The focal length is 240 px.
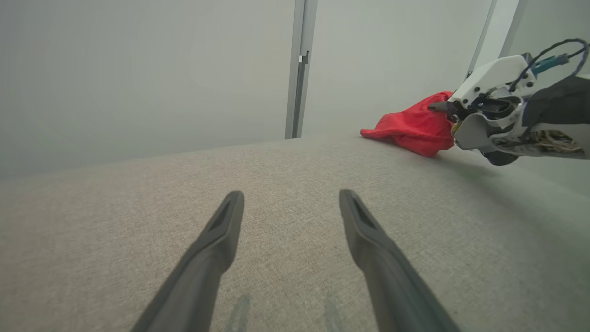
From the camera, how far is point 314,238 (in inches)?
6.84

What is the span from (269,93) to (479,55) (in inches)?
41.70

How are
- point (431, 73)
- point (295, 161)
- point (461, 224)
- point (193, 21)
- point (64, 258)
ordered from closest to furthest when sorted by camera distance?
point (64, 258) → point (461, 224) → point (295, 161) → point (193, 21) → point (431, 73)

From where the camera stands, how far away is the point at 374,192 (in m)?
0.247

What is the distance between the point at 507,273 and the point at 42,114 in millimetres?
696

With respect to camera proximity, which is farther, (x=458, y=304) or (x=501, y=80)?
(x=501, y=80)

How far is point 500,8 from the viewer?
39.33 inches

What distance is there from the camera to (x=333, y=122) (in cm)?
85.0

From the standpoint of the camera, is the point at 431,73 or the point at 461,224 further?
the point at 431,73

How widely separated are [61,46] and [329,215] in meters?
0.544

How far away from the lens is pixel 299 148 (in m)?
0.361

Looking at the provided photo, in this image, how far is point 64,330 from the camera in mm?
100

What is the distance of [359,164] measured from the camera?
1.025 feet

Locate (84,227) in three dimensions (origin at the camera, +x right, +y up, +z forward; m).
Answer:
(-0.148, -0.043, 0.162)

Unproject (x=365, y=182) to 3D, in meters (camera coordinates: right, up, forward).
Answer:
(0.076, -0.018, 0.266)

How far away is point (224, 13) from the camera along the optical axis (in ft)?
1.749

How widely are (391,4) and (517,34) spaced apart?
24.86 inches
